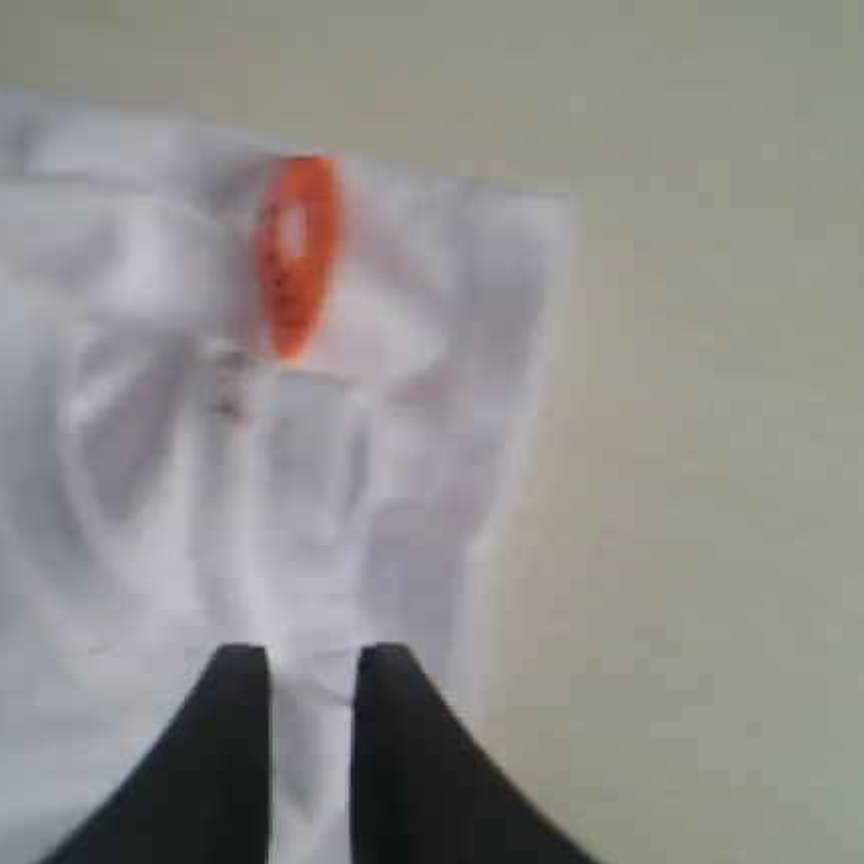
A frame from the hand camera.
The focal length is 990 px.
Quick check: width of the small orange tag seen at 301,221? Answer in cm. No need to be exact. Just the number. 2
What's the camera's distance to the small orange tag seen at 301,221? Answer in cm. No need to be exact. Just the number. 22
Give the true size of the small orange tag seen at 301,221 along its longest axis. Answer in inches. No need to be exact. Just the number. 2
